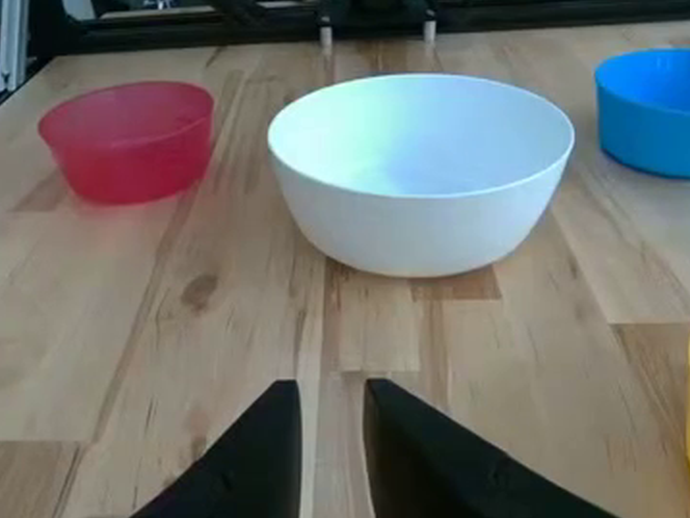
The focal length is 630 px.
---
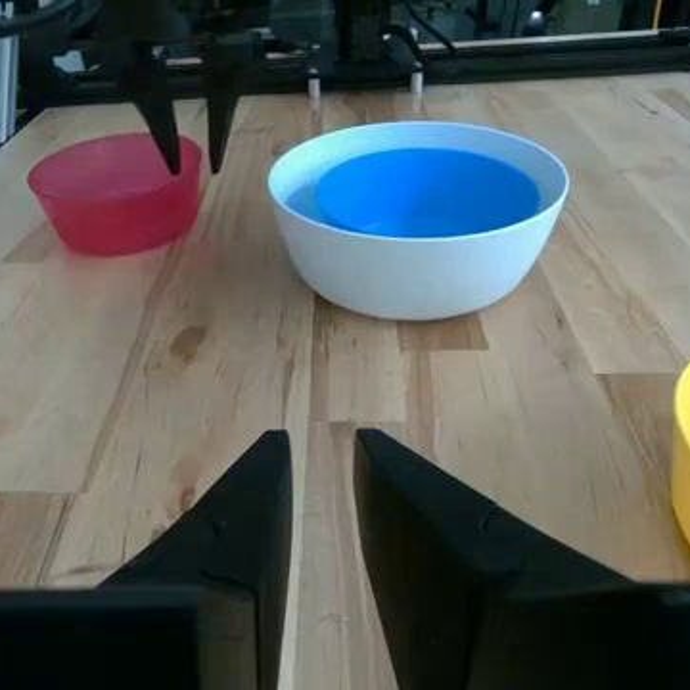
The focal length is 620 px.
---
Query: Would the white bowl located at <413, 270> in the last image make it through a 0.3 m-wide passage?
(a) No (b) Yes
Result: b
